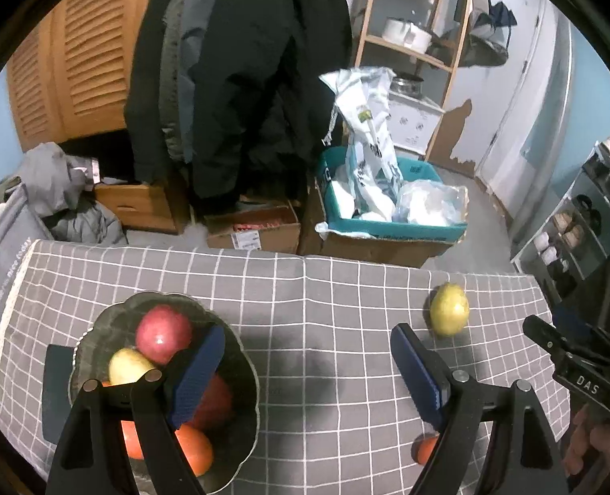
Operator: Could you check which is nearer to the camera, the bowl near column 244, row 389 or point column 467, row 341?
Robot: That's the bowl near column 244, row 389.
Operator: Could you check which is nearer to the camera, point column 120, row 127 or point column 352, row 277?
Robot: That's point column 352, row 277.
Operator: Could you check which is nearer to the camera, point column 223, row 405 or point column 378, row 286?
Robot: That's point column 223, row 405.
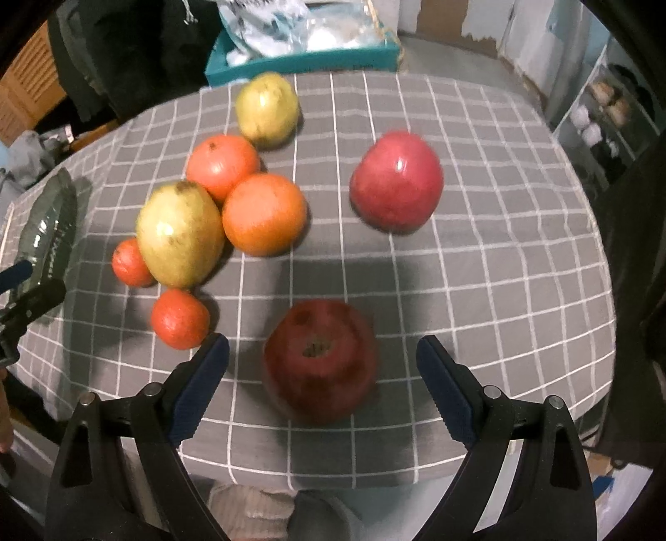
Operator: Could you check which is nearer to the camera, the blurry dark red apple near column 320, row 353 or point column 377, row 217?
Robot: That's the blurry dark red apple near column 320, row 353.
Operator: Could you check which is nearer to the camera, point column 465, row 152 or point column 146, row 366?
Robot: That's point column 146, row 366.
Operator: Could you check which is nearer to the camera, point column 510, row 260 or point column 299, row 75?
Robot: That's point column 510, row 260.
